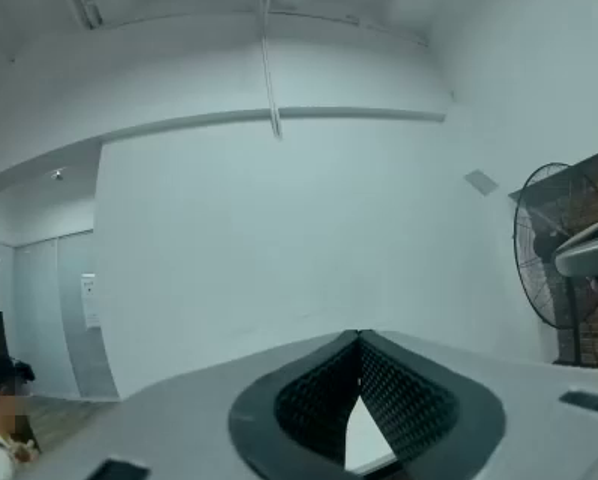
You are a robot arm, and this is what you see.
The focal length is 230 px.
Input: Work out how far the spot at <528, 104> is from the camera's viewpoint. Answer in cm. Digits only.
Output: 79.7
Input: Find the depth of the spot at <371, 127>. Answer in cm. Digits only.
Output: 126.4
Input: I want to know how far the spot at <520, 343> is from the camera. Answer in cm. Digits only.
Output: 105.5
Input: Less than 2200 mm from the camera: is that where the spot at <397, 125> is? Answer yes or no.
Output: yes
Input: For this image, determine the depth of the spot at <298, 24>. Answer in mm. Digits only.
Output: 1322
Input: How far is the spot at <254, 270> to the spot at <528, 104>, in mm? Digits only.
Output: 1865
